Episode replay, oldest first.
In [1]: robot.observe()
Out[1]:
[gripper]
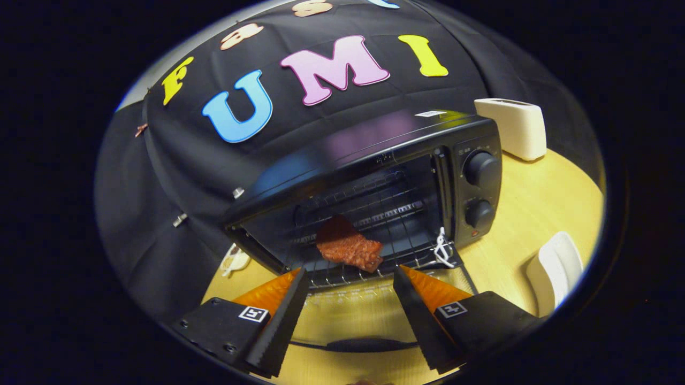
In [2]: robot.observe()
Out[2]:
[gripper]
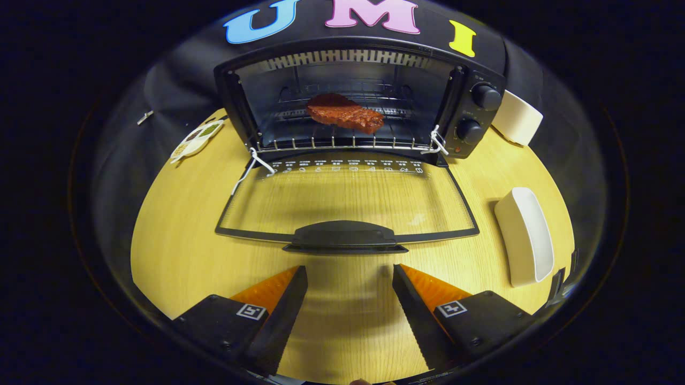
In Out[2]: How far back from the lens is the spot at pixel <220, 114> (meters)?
about 0.424 meters
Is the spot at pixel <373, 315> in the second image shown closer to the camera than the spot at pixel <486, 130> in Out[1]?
no
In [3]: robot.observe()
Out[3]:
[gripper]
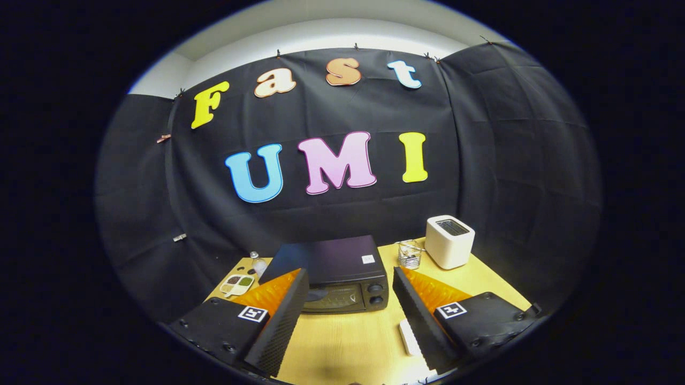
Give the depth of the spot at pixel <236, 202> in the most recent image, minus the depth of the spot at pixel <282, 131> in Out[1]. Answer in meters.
0.224 meters
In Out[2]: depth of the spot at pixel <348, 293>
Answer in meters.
about 0.150 meters
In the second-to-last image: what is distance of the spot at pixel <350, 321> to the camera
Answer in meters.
about 0.131 meters
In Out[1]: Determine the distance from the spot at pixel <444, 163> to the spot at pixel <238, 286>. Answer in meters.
about 0.514 meters
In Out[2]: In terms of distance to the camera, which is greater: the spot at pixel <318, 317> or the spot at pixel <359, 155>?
the spot at pixel <359, 155>
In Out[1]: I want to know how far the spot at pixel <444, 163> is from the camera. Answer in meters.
about 0.127 meters
